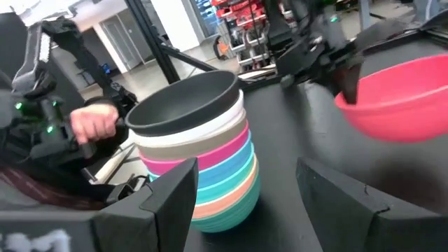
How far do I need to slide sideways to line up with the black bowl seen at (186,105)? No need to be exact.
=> 7 cm to the left, approximately.
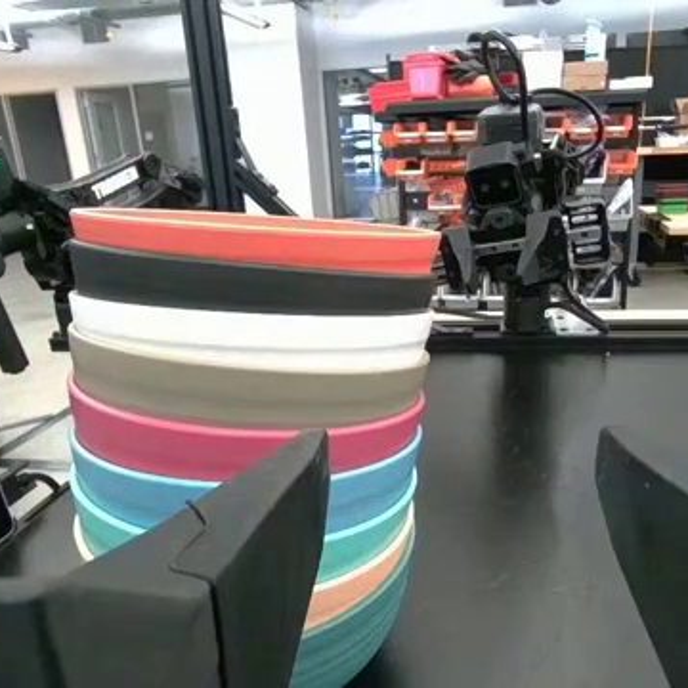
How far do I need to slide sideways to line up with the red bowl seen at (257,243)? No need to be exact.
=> 6 cm to the left, approximately.
